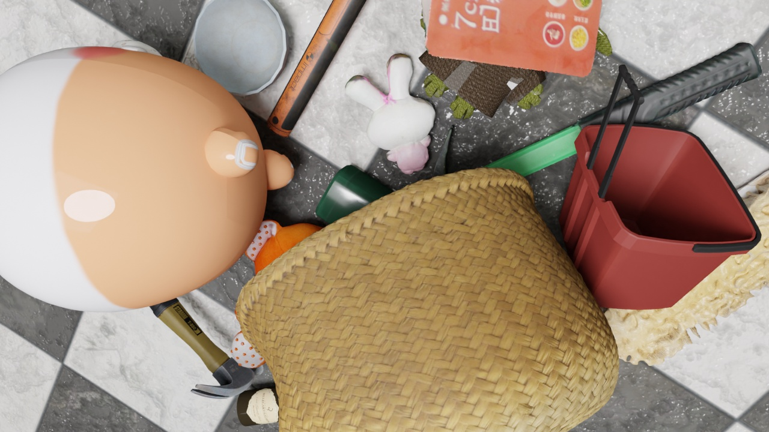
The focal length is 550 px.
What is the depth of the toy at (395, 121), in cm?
58.0
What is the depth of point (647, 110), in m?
0.532
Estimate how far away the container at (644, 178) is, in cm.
46.3
